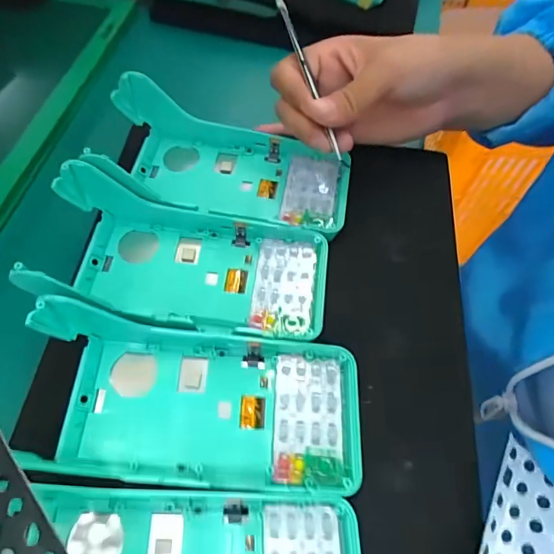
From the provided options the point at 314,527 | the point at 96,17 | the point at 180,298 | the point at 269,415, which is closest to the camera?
the point at 314,527

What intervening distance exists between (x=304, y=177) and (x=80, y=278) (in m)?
0.167

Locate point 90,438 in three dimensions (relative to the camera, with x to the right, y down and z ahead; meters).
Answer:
(-0.099, 0.086, 0.224)

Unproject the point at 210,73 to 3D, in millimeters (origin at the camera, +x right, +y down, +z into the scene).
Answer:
(-71, -215, 441)

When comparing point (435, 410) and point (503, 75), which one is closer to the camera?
point (435, 410)

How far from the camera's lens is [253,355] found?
24.8cm

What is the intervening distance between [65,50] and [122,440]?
0.411m

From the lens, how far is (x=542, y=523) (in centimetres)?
21.4

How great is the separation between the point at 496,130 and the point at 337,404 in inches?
9.09

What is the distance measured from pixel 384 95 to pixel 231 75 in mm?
234

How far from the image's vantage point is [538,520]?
8.44 inches

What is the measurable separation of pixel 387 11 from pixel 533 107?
0.181 metres

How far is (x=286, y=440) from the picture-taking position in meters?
0.227

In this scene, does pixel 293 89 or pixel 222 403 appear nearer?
pixel 222 403

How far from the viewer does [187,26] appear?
43.6 centimetres

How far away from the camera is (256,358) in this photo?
0.248m

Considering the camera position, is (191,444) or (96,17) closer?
(191,444)

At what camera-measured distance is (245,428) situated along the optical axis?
0.754ft

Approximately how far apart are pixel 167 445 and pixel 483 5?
4.983 ft

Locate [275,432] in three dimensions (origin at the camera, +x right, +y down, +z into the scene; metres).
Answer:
(-0.001, 0.082, 0.229)

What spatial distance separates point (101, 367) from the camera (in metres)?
0.242

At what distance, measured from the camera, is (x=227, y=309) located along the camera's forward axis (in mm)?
259

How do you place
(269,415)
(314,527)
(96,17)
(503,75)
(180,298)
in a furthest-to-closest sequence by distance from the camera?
(96,17)
(503,75)
(180,298)
(269,415)
(314,527)
